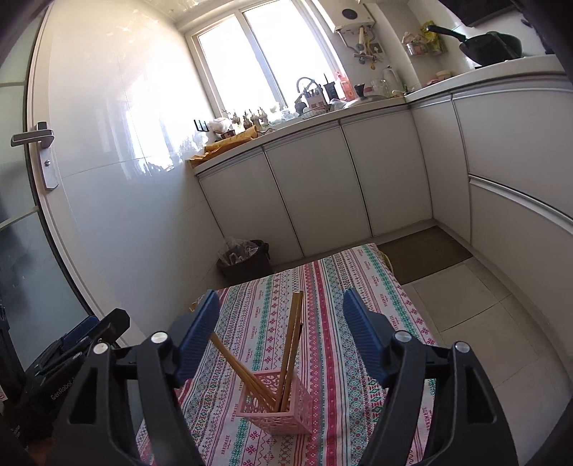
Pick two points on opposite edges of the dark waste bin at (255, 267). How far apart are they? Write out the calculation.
Physical size: about 25.4 cm
Edges: (218, 269), (268, 255)
Size in pixels = sqrt((268 - 218)^2 + (269 - 255)^2) = 52 px
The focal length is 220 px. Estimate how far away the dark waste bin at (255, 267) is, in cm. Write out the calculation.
Depth = focal length * physical size / size in pixels = 220 * 25.4 / 52 = 107.5 cm
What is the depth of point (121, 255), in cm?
54.7
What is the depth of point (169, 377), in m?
0.063
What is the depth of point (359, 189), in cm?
105.3
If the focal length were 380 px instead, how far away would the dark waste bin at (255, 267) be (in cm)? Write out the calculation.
Depth = focal length * physical size / size in pixels = 380 * 25.4 / 52 = 185.6 cm
